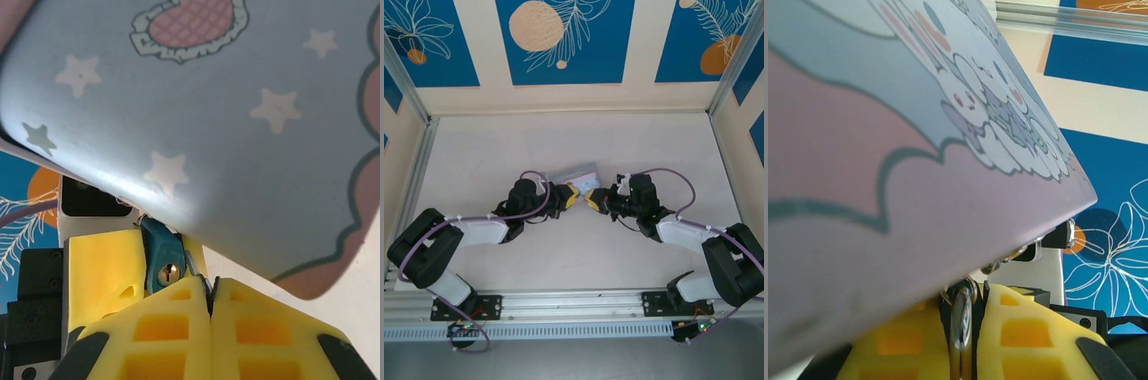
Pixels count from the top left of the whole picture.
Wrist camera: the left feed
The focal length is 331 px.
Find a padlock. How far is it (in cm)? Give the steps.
Location: (161, 254)
Opposite edges: (145, 255), (185, 251)
Apparent span = sqrt((185 - 145)**2 + (255 - 251)**2) = 40 px
Physical span ~ 1.3 cm
Depth = focal length * physical span / apparent span = 331 * 1.3 / 40 = 10.8 cm
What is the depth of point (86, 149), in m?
0.063
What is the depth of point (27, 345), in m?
0.153
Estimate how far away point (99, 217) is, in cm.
19.3
